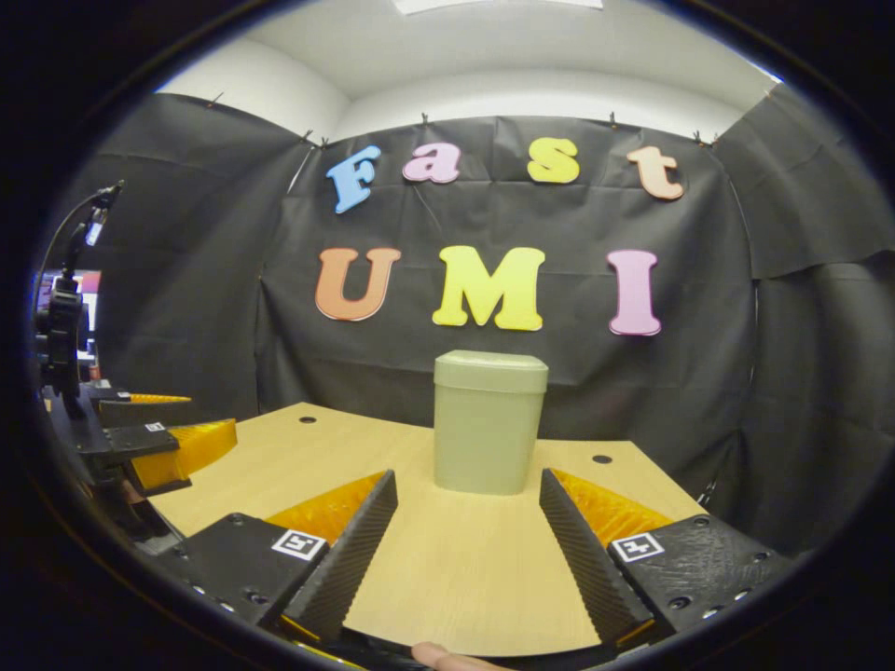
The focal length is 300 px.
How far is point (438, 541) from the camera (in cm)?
37.1
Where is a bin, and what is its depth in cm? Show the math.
Pixel: (488, 425)
Edges: (434, 419), (538, 427)
Size in pixels = √((538 - 434)² + (427 - 419)²) = 104 px
Physical size ≈ 18.9 cm
Distance from the camera = focal length · physical size / size in pixels = 300 · 18.9 / 104 = 54.5 cm
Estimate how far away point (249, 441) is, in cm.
58.2
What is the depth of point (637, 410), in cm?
83.0
